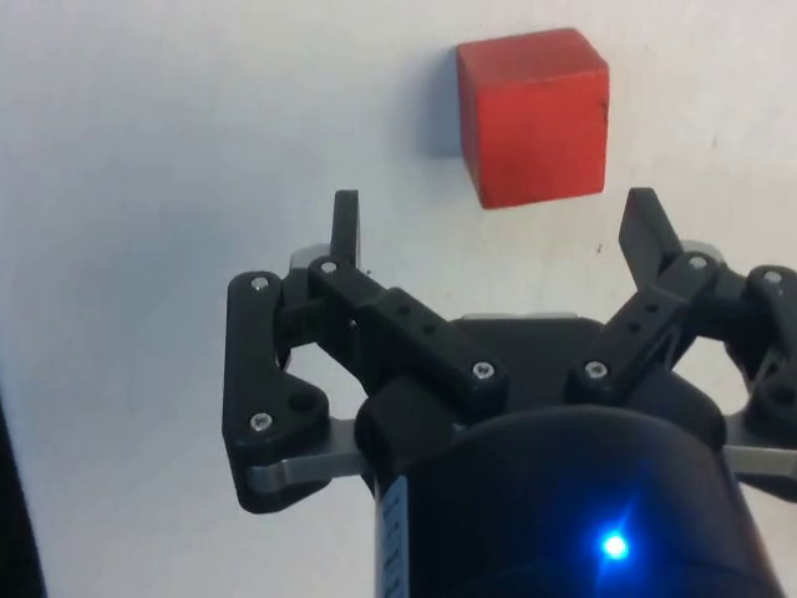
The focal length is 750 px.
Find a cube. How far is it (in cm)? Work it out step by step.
Position in the image: (532, 116)
Opposite edges: (525, 34), (547, 201)
Span in pixels = √((547 − 525)² + (201 − 34)²) = 168 px
Physical span ≈ 6.6 cm
Distance from the camera = focal length × physical span ÷ span in pixels = 750 × 6.6 ÷ 168 = 29.5 cm
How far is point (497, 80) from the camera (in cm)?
26.9
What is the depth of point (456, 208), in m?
0.347
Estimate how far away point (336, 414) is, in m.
0.417
